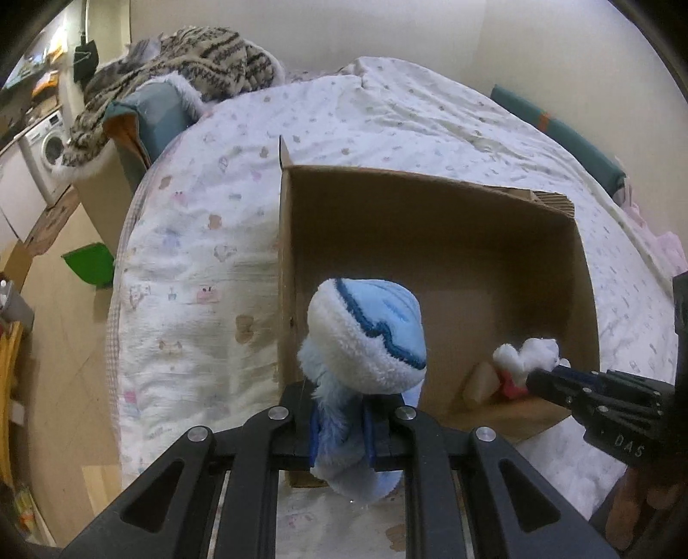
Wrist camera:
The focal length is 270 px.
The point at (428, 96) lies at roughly 882mm from the camera.
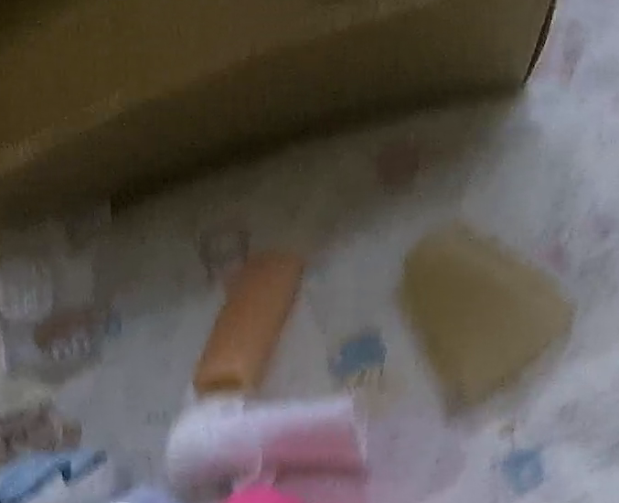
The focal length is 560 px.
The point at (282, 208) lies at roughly 205mm from the camera.
